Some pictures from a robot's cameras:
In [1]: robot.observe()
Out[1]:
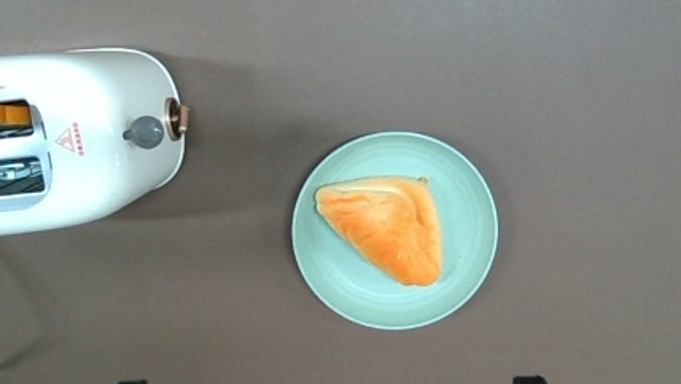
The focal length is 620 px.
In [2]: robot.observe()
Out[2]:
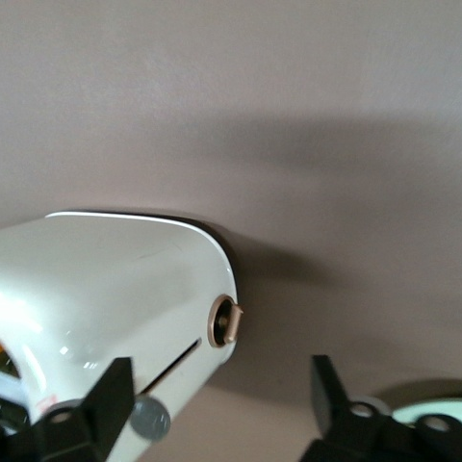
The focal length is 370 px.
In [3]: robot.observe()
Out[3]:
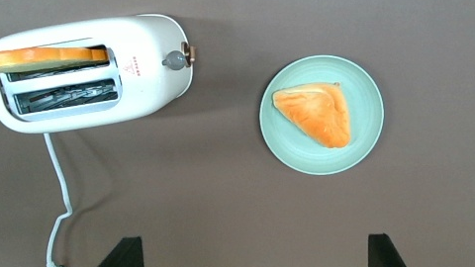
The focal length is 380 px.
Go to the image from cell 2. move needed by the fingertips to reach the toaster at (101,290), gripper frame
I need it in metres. 0.072 meters left, then 0.014 meters up, then 0.053 meters forward.
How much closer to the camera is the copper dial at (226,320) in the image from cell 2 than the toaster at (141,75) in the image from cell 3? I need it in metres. 0.177 meters.
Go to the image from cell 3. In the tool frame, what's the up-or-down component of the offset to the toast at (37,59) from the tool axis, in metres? 0.065 meters up.
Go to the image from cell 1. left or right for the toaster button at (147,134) Left.
